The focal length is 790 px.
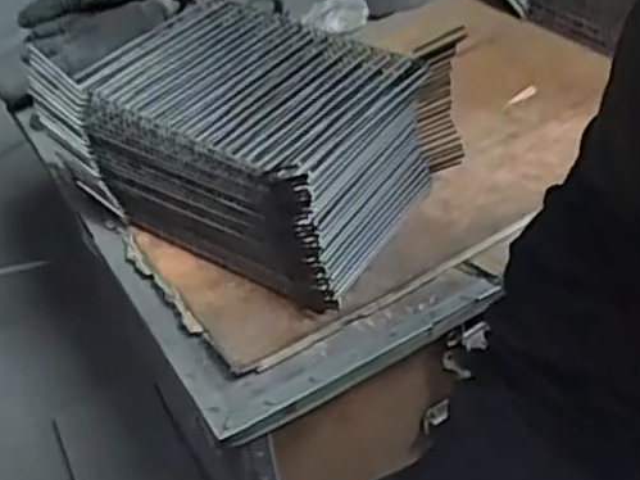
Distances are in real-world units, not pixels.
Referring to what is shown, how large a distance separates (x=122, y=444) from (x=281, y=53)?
590mm

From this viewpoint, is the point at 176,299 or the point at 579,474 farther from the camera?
the point at 176,299

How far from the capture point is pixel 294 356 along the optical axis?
2.085 ft

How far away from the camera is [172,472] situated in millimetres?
1003

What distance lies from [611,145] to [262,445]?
0.387 meters

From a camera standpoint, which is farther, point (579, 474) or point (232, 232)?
point (232, 232)

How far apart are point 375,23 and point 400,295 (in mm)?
462

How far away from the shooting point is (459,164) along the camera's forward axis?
0.750 m

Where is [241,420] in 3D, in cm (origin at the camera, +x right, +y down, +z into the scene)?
(-6.0, 13.7, 60.0)

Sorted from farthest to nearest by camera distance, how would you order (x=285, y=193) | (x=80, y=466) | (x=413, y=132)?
(x=80, y=466)
(x=413, y=132)
(x=285, y=193)

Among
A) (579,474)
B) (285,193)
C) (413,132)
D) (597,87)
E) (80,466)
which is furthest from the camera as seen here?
(80,466)

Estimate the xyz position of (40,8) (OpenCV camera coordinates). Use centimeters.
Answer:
(-30.6, -25.4, 86.0)

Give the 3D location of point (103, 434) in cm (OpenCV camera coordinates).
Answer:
(-28.7, 25.7, 103.5)

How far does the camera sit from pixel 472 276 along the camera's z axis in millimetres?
701

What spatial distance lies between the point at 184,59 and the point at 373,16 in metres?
0.404

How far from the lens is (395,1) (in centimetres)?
103.1

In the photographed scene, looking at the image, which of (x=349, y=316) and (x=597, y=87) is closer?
(x=349, y=316)

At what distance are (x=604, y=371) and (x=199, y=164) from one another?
34.9cm

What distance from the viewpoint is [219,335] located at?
2.123 feet

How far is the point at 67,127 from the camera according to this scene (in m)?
0.663

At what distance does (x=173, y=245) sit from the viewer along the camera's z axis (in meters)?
0.709

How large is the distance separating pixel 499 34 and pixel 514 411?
0.669m

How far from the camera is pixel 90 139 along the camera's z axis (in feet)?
2.176
